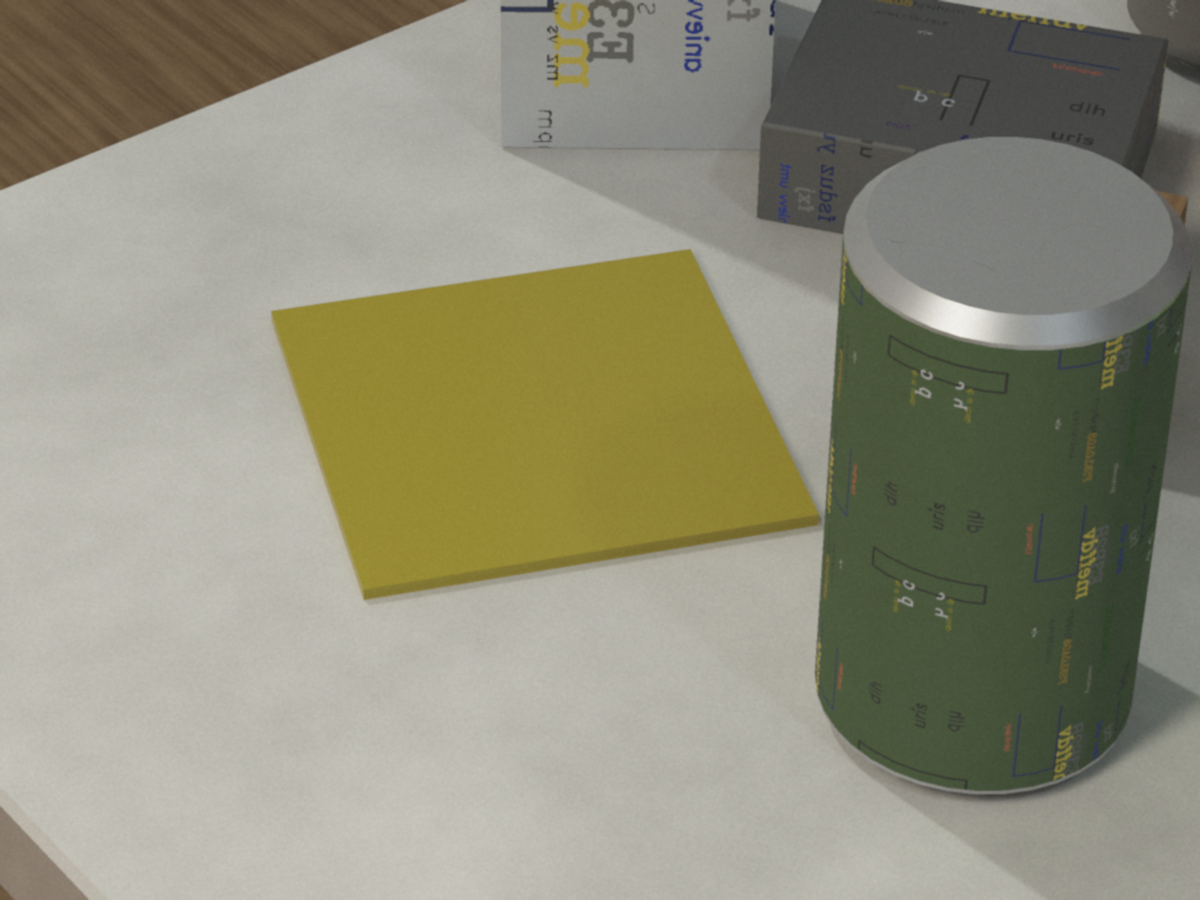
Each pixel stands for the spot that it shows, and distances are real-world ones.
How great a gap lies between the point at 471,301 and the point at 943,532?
7.90 inches

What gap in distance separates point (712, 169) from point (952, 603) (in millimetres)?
234

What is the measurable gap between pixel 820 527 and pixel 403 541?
92 mm

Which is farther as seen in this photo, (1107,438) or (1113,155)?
(1113,155)

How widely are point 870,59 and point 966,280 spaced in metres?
0.237

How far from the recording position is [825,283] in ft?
2.979

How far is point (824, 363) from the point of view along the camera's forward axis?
2.899 ft

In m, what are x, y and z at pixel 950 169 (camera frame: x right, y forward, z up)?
(0.068, 0.732, 0.054)

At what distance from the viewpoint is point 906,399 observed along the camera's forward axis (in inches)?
28.07

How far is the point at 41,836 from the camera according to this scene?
761mm

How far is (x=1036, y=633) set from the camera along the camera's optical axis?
740 mm

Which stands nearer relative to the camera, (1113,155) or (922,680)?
(922,680)

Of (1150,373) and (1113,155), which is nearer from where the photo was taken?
(1150,373)

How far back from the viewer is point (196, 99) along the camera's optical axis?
212.5 cm

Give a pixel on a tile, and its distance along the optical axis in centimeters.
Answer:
(536, 423), 86.0 centimeters

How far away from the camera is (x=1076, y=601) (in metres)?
0.738

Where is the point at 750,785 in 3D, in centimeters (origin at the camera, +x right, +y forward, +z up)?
(3.1, 77.4, -6.8)

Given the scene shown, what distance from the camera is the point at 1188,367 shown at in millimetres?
884
